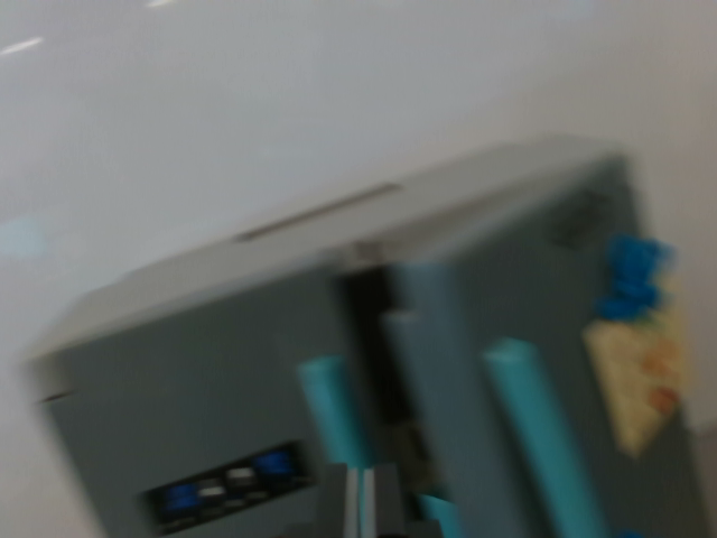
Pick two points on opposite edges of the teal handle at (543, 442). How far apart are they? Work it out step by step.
Real size ≈ 2.5 cm
Edges: (524, 451), (572, 431)
Size in the image = √((572 − 524)² + (451 − 431)²) = 52 px
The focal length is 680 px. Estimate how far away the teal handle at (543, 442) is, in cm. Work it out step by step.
Depth = focal length × real size ÷ size in the image = 680 × 2.5 ÷ 52 = 32.7 cm
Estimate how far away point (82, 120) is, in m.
0.562
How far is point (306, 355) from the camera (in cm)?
36.5
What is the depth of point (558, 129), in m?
0.626
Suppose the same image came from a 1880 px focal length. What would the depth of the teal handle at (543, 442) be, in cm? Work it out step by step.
Depth = focal length × real size ÷ size in the image = 1880 × 2.5 ÷ 52 = 90.4 cm
